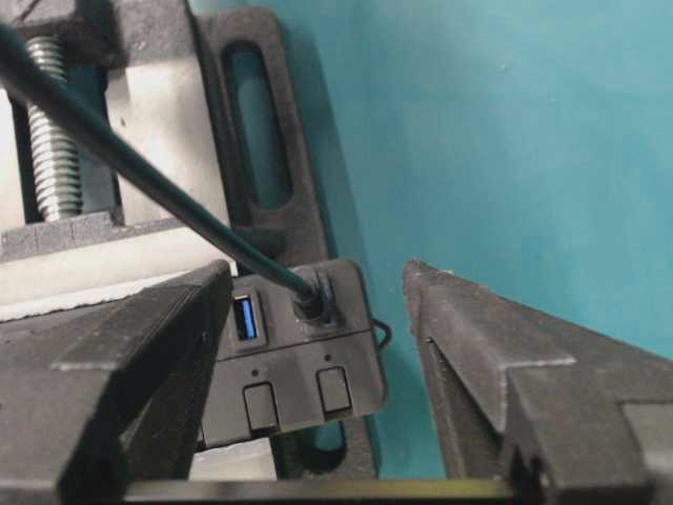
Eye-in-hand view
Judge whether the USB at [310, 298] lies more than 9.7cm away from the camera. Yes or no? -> yes
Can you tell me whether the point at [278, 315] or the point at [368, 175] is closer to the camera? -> the point at [278, 315]
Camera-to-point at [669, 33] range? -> around 27.4cm
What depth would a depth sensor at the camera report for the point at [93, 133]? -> around 7.3cm
